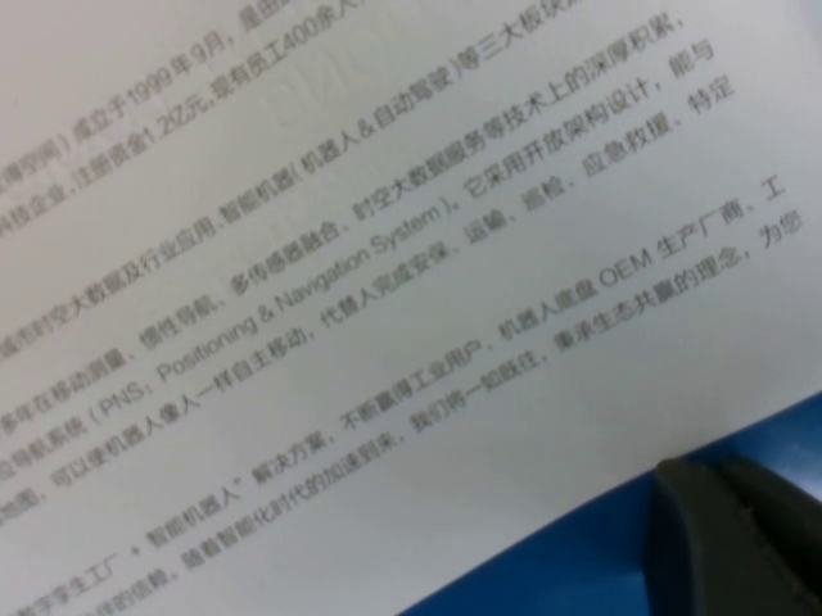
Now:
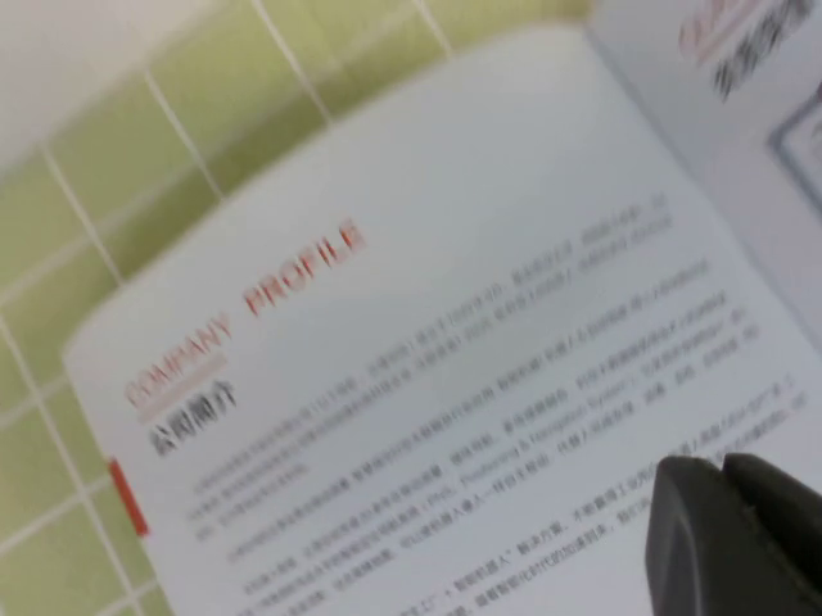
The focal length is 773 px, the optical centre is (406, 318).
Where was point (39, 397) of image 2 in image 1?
out of view
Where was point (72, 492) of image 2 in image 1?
out of view
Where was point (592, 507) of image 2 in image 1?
[355, 454]
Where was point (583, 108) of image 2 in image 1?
out of view
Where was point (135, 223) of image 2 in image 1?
out of view
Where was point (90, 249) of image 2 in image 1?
out of view
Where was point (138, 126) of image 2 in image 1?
out of view
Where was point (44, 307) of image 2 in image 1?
out of view
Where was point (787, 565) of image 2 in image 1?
on the gripper
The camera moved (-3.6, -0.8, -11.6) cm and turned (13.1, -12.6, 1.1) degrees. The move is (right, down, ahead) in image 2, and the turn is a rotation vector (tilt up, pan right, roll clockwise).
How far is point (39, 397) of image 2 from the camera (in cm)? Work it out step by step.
Match in image 1: out of view, so can't triangulate
Depth ≈ 27.1 cm
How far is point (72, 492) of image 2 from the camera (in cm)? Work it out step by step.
Match in image 1: out of view, so can't triangulate
Depth ≈ 26.4 cm
